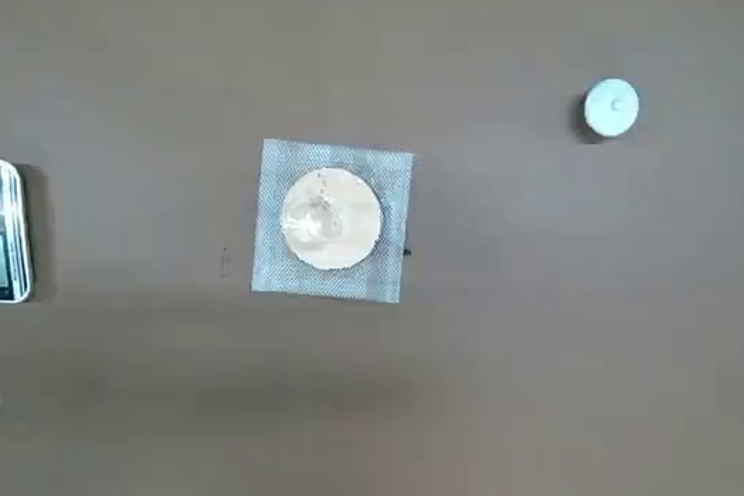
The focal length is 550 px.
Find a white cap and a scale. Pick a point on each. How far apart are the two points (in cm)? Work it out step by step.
White cap: at (613, 102), depth: about 52.0 cm
Scale: at (2, 276), depth: about 57.7 cm
Difference in the image plane: about 65.0 cm
Depth difference = 57.7 - 52.0 = 5.7 cm
Straight-line distance = sqrt(difference in the image plane^2 + depth difference^2) = sqrt(65.0^2 + 5.7^2) = 65.2 cm
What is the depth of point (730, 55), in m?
0.55
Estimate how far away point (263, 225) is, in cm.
45.8
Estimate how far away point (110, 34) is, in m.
0.56
